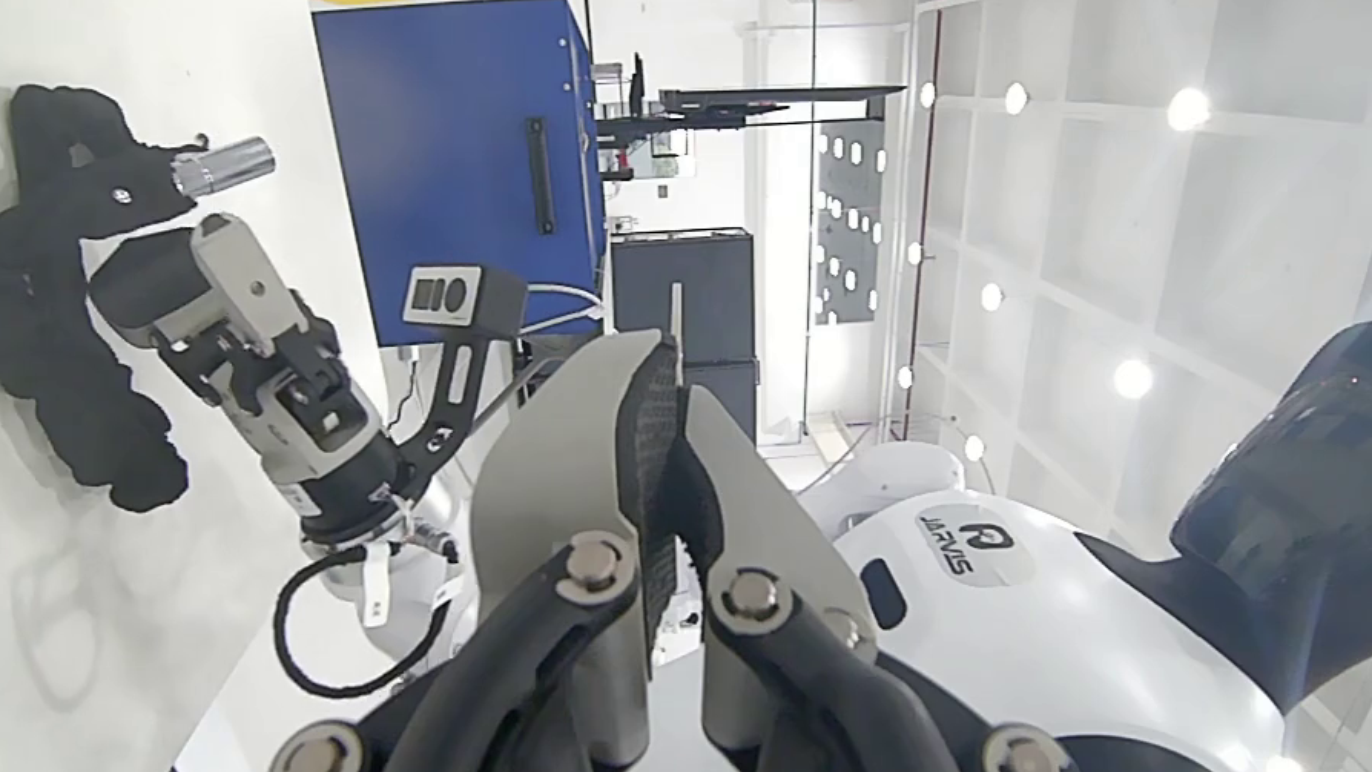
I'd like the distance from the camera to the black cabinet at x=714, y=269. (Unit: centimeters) 387.5
